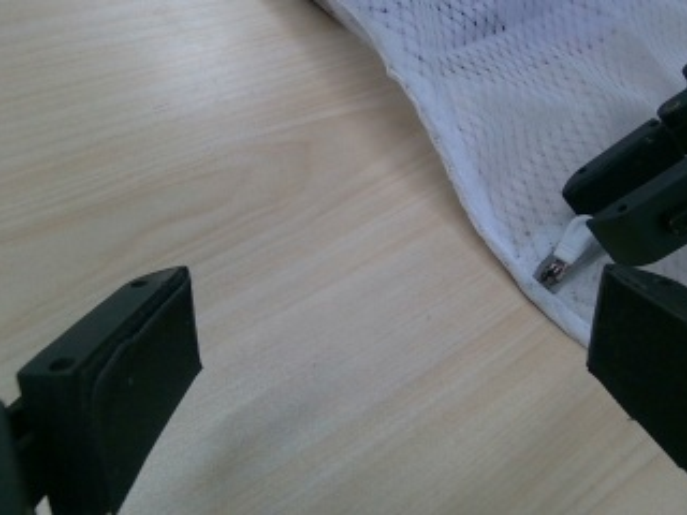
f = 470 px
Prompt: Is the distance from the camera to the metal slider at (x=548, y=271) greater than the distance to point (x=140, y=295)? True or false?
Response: True

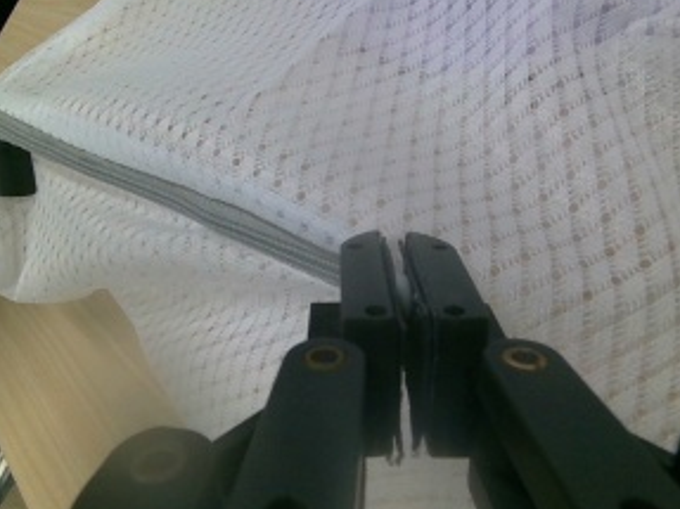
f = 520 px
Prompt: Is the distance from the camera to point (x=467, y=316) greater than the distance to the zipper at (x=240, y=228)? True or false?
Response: False

